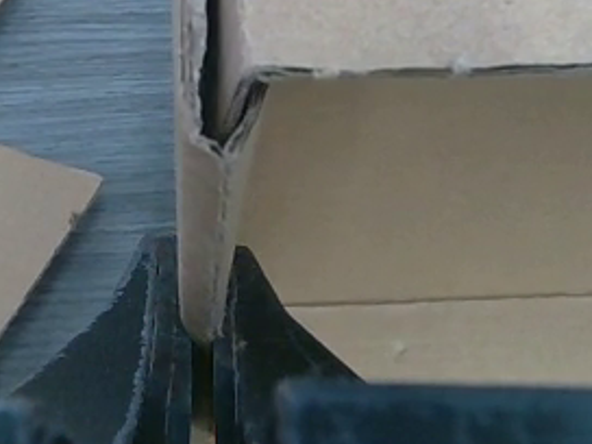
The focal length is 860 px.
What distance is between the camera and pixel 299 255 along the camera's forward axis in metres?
0.218

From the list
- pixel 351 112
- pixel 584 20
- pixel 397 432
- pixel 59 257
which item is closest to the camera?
pixel 397 432

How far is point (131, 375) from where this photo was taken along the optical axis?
8.8cm

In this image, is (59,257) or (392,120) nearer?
(392,120)

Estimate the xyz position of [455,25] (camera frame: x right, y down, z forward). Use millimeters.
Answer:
(16, -20, 86)

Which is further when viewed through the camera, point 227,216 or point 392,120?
point 392,120

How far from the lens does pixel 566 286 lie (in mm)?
250

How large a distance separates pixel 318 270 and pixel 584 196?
0.067m

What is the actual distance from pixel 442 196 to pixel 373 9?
119 mm

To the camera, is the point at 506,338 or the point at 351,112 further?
the point at 506,338

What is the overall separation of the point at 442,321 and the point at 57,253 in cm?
11.2

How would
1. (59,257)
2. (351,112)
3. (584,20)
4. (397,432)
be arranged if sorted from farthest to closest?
(59,257) > (351,112) > (584,20) > (397,432)

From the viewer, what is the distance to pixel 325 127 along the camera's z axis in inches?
6.80

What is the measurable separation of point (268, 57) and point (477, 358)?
17.9 cm

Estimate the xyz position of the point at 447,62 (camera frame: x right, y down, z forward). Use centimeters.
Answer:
(1.5, -1.6, 8.4)

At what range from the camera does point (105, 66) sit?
270 millimetres

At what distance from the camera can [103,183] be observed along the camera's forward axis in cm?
25.6

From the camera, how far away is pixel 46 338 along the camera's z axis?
0.238m

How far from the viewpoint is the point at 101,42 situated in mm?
273

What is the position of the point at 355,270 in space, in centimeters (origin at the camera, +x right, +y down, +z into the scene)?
(1.5, 1.3, 22.9)

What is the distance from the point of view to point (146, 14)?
279 mm

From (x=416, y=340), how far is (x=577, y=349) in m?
0.046
